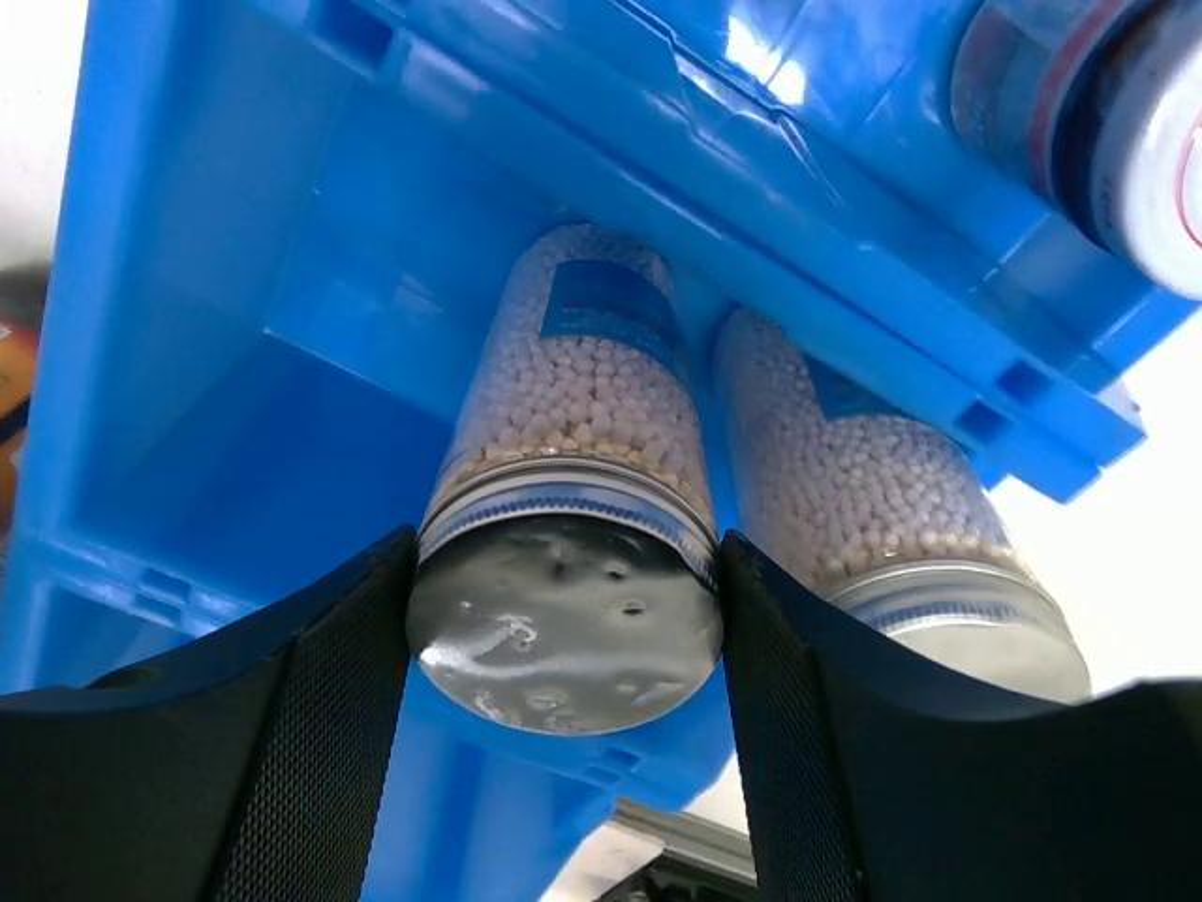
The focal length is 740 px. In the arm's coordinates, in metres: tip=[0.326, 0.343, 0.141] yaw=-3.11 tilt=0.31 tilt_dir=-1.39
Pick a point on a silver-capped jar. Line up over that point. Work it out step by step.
Silver-capped jar: at (570, 540)
Where the gripper would land: (570, 543)
Error right in the image ≈ 0.003 m
Error up in the image ≈ 0.026 m
Image right, in the arm's axes = (cos(yaw), sin(yaw)) = (cos(-3.11), sin(-3.11)) = (-1.000, -0.032)
Image up, in the arm's axes = (-sin(yaw), cos(yaw)) = (0.032, -1.000)
Move = error right × image right + error up × image up = 0.003 × (-1.000, -0.032) + 0.026 × (0.032, -1.000) = (-0.002, -0.026) m
New position = tip + move = (0.326, 0.343) + (-0.002, -0.026) = (0.324, 0.317) m
Length of the move = √((-0.002)² + (-0.026)²) = 0.026 m
Lined up already (within 0.02 m)? 0.026 ≥ 0.02, so no
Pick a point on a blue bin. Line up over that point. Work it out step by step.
Blue bin: at (310, 183)
Where the gripper would land: (570, 543)
Error right in the image ≈ -0.090 m
Error up in the image ≈ 0.043 m
Image right, in the arm's axes = (cos(yaw), sin(yaw)) = (cos(-3.11), sin(-3.11)) = (-1.000, -0.032)
Image up, in the arm's axes = (-sin(yaw), cos(yaw)) = (0.032, -1.000)
Move = error right × image right + error up × image up = -0.090 × (-1.000, -0.032) + 0.043 × (0.032, -1.000) = (0.091, -0.040) m
New position = tip + move = (0.326, 0.343) + (0.091, -0.040) = (0.417, 0.303) m
Length of the move = √(0.091² + (-0.040)²) = 0.099 m
Lined up already (within 0.02 m)? 0.099 ≥ 0.02, so no
